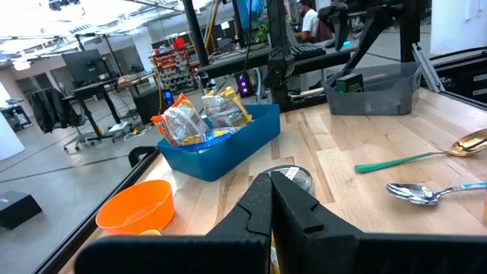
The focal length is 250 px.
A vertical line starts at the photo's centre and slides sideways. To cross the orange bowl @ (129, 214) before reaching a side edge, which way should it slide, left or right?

left

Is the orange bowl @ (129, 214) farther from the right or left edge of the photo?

right

